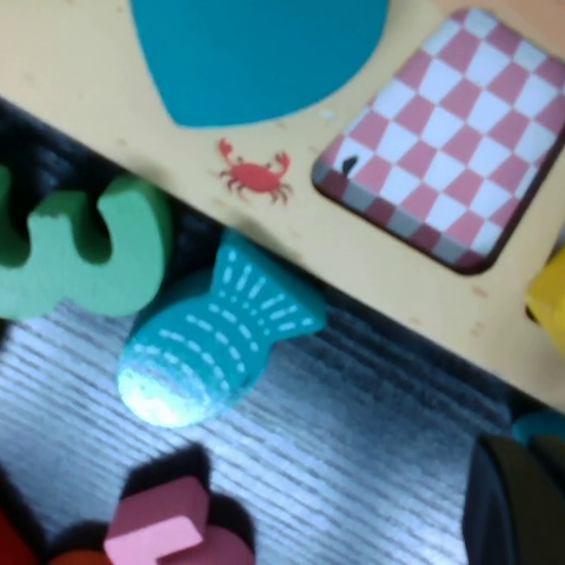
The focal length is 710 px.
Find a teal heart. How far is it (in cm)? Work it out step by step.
Location: (243, 61)
Edge pixels: (148, 63), (364, 63)
Size in the image = 364 − 148 = 216 px
Actual size ≈ 3.1 cm
Distance from the camera = focal length × actual size ÷ size in the image = 710 × 3.1 ÷ 216 = 10.2 cm
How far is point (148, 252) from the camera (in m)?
0.118
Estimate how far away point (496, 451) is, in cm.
10.5
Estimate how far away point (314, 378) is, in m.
0.142
